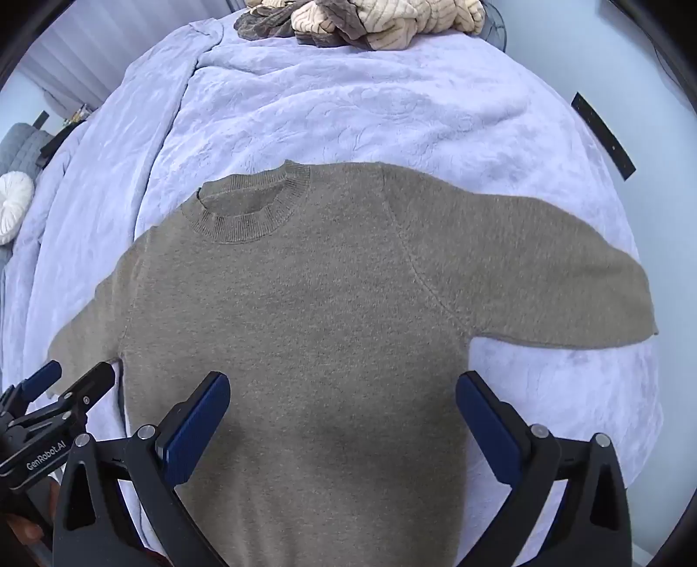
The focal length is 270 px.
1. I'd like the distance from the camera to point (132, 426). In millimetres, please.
245
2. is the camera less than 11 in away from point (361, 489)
Yep
